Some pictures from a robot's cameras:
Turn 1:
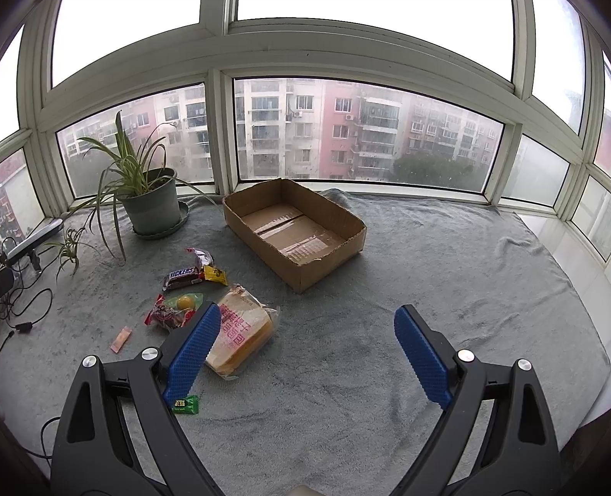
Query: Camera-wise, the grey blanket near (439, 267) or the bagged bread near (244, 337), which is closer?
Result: Looks like the bagged bread.
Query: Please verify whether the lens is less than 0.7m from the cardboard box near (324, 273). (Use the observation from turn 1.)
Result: yes
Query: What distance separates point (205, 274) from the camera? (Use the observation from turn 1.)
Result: I'd estimate 0.349m.
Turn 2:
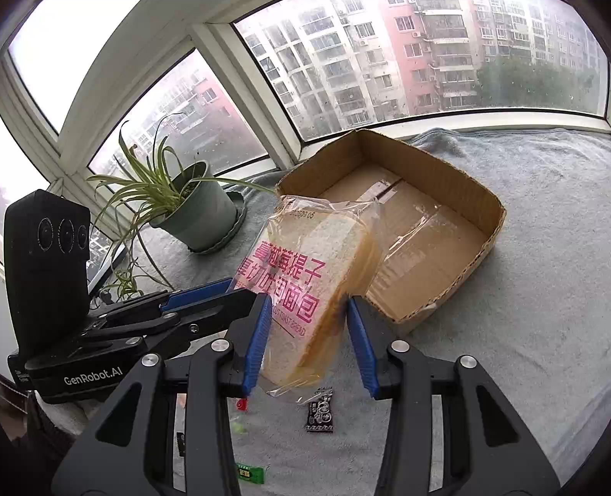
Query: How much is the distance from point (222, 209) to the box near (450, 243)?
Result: Estimated: 0.357m.
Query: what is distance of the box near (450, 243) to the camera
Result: Around 0.236m.
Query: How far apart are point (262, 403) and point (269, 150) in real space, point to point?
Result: About 0.396m, straight-line.
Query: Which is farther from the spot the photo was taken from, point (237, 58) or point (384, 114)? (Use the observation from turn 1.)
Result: Probably point (384, 114).
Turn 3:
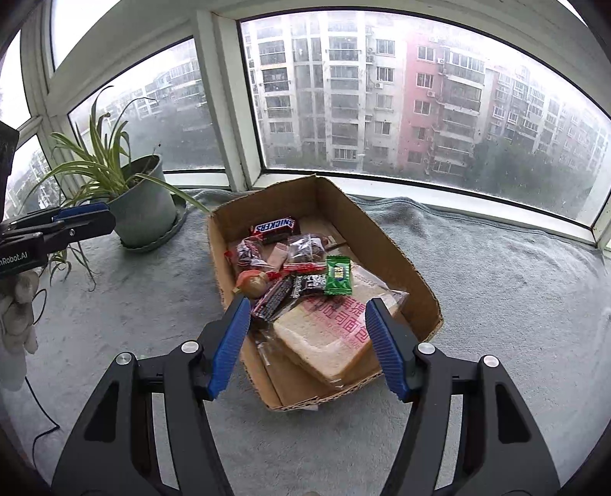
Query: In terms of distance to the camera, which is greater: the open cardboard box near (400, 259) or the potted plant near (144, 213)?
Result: Looks like the potted plant.
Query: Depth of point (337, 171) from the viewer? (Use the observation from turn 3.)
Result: Somewhere near 0.396m.
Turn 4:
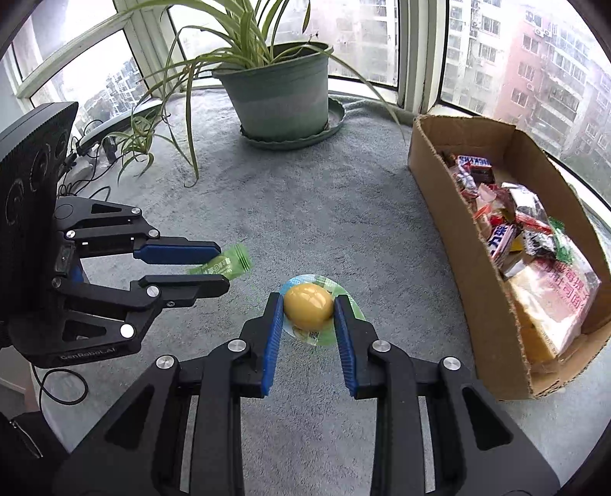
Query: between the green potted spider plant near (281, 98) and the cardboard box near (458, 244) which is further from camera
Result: It would be the green potted spider plant.
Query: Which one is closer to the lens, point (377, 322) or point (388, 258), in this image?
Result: Point (377, 322).
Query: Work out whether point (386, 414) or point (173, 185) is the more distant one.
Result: Point (173, 185) is the farther one.
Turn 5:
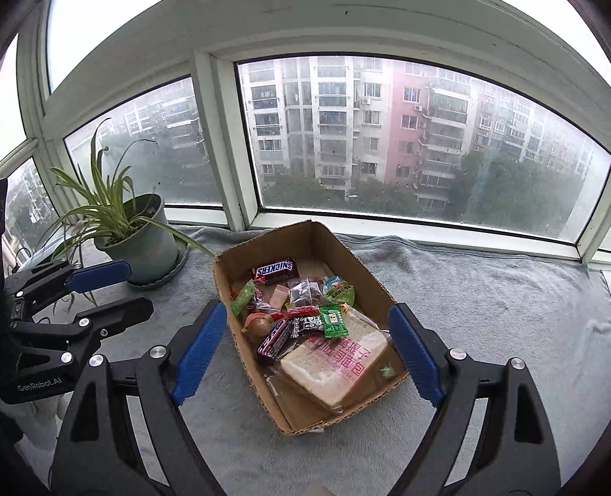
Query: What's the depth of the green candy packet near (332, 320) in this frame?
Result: Roughly 0.254m from the viewpoint.
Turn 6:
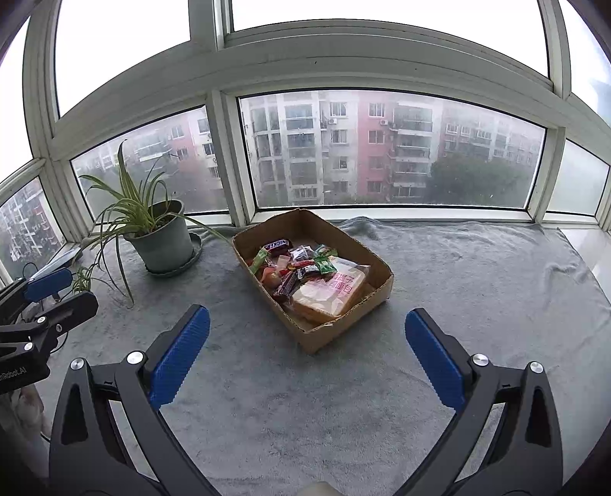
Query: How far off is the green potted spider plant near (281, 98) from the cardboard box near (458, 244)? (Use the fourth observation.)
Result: It's about 0.226m.
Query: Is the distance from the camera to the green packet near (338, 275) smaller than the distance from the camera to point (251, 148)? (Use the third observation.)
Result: yes
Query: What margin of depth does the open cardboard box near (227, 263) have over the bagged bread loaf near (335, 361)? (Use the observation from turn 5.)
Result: Depth difference is 0.116m.
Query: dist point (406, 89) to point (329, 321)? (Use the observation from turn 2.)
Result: About 0.403m, straight-line.
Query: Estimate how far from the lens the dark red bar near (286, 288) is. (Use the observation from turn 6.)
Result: Looks like 0.368m.
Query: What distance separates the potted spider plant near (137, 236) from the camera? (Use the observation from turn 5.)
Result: About 0.292m from the camera.
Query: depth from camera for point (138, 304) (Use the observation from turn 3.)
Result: Its depth is about 0.273m.
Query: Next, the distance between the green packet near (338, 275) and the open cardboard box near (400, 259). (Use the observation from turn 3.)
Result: About 0.065m, straight-line.
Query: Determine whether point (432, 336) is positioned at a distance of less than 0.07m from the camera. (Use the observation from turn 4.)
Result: no
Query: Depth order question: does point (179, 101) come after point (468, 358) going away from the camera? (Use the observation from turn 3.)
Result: yes
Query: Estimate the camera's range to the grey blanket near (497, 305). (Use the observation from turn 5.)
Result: It's roughly 0.285m from the lens.
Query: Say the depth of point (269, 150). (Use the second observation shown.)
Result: I'd say 0.400m.
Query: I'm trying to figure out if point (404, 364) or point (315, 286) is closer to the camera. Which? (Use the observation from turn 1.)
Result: That's point (404, 364).
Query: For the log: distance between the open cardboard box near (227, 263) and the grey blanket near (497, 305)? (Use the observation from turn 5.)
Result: ~0.437m
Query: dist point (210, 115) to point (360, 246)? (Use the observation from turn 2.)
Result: Roughly 0.454m.
